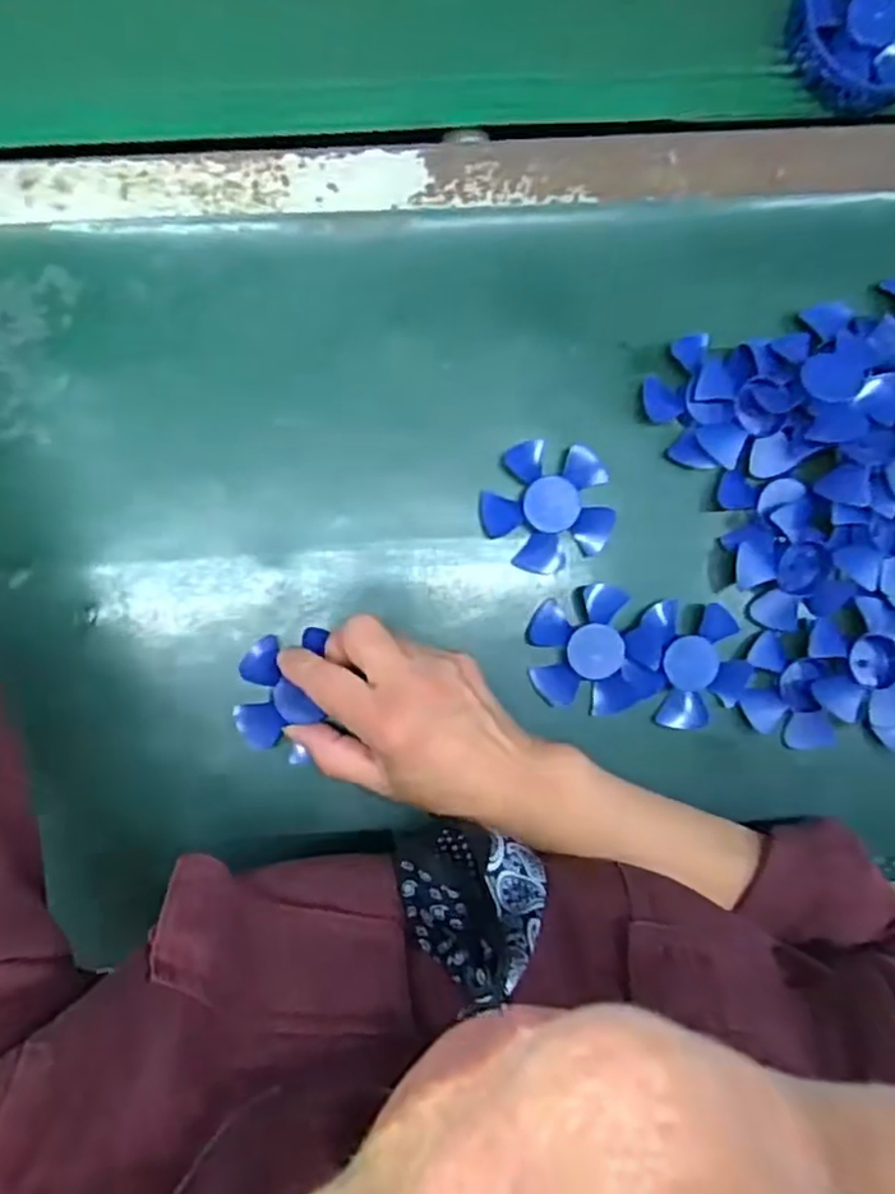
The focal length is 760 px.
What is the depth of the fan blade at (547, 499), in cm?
42.4
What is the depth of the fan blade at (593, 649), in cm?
42.9
